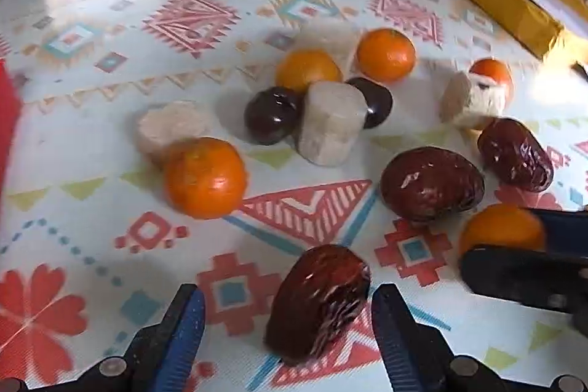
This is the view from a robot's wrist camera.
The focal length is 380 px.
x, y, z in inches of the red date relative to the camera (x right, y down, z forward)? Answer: (0.4, 1.4, 4.4)
